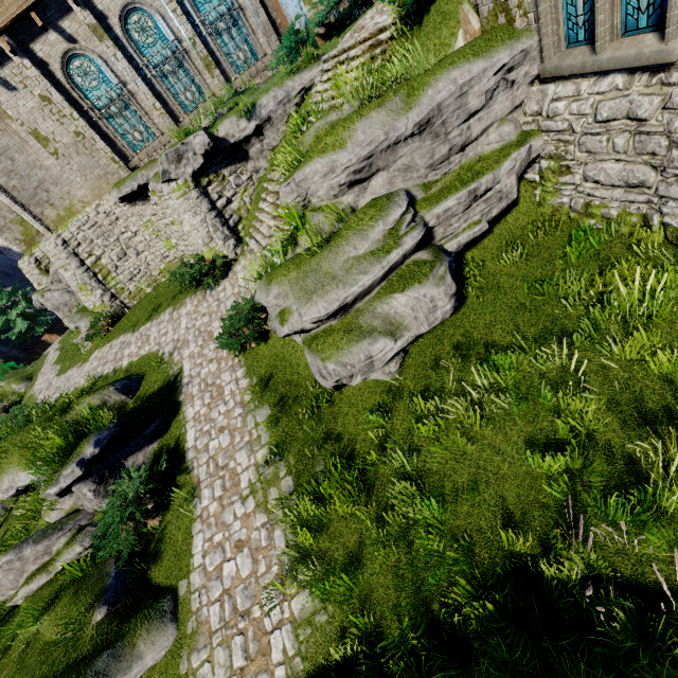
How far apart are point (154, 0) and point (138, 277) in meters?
11.6

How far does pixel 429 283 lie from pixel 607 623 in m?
4.85

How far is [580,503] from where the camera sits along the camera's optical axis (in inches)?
170

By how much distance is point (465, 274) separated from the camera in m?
7.91

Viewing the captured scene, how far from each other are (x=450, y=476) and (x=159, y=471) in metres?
6.36

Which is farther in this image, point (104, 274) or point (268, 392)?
point (104, 274)

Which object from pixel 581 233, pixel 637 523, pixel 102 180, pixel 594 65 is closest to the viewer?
pixel 637 523

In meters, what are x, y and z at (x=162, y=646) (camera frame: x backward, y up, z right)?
(-5.52, -5.01, -2.87)

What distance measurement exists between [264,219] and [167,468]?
28.5ft

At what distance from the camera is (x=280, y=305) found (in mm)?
7078

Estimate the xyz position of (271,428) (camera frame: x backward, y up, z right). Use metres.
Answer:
(-7.45, -1.97, -1.48)

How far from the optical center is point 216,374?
969cm

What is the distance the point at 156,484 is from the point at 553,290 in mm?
9421

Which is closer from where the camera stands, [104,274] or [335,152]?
[335,152]

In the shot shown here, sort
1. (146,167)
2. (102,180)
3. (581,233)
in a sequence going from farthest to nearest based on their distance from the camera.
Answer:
(102,180), (146,167), (581,233)

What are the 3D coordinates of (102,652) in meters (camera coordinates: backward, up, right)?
(-5.41, -5.00, -3.78)

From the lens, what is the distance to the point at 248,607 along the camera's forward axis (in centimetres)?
538

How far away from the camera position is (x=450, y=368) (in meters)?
6.00

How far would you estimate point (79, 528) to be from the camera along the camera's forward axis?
809cm

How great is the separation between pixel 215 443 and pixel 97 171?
50.4 ft

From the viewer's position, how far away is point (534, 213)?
26.2 ft

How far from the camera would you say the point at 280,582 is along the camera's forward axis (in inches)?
212

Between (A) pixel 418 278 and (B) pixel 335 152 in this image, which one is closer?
(A) pixel 418 278
